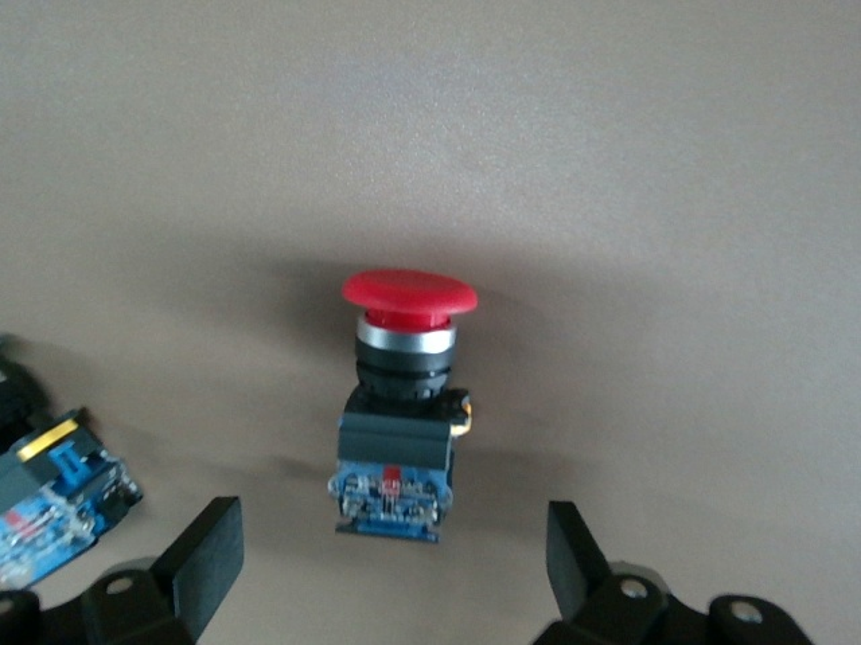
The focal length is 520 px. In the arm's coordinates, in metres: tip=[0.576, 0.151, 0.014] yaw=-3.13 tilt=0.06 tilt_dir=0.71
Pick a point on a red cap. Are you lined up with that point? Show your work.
Red cap: pixel (408, 301)
Going straight down, the gripper lands at: (399, 513)
Gap right in the image ≈ 0.005 m
Gap up in the image ≈ 0.068 m
Image right, in the arm's axes = (cos(yaw), sin(yaw)) = (cos(-3.13), sin(-3.13)) = (-1.000, -0.012)
Image up, in the arm's axes = (-sin(yaw), cos(yaw)) = (0.012, -1.000)
Move = gap right * image right + gap up * image up = 0.005 * (-1.000, -0.012) + 0.068 * (0.012, -1.000) = (-0.004, -0.068) m
Goal = tip + move = (0.576, 0.151) + (-0.004, -0.068) = (0.572, 0.083) m
Length of the move = sqrt((-0.004)^2 + (-0.068)^2) = 0.068 m
Lined up (within 0.02 m)? 0.068 >= 0.02, so no
